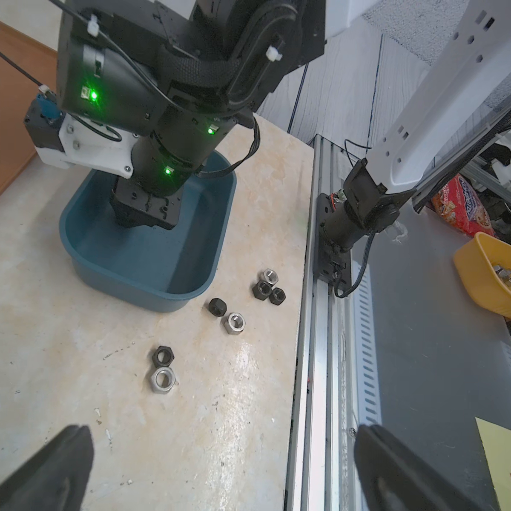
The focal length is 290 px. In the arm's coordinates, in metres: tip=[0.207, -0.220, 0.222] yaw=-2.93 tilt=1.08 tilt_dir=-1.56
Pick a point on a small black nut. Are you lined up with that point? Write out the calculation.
Small black nut: pixel (263, 288)
Where the gripper would land if it went straight down: (134, 455)
Gap right in the picture ≈ 0.150 m
Gap up in the picture ≈ 0.191 m
Picture right, in the arm's axes = (cos(yaw), sin(yaw)) = (cos(-2.93), sin(-2.93)) = (-0.978, -0.210)
Picture up, in the arm's axes = (-sin(yaw), cos(yaw)) = (0.210, -0.978)
Move = gap right * picture right + gap up * picture up = 0.150 * (-0.978, -0.210) + 0.191 * (0.210, -0.978) = (-0.107, -0.218) m
New position = tip + move = (0.207, -0.220) + (-0.107, -0.218) = (0.100, -0.438) m
Length of the move = sqrt((-0.107)^2 + (-0.218)^2) = 0.243 m
Lined up (within 0.02 m)? 0.243 >= 0.02, so no
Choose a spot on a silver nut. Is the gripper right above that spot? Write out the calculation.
Silver nut: pixel (164, 378)
Where the gripper would land if it went straight down: (134, 455)
Gap right in the picture ≈ 0.020 m
Gap up in the picture ≈ 0.065 m
Picture right, in the arm's axes = (cos(yaw), sin(yaw)) = (cos(-2.93), sin(-2.93)) = (-0.978, -0.210)
Picture up, in the arm's axes = (-sin(yaw), cos(yaw)) = (0.210, -0.978)
Move = gap right * picture right + gap up * picture up = 0.020 * (-0.978, -0.210) + 0.065 * (0.210, -0.978) = (-0.006, -0.068) m
New position = tip + move = (0.207, -0.220) + (-0.006, -0.068) = (0.201, -0.288) m
Length of the move = sqrt((-0.006)^2 + (-0.068)^2) = 0.068 m
Lined up (within 0.02 m)? 0.068 >= 0.02, so no
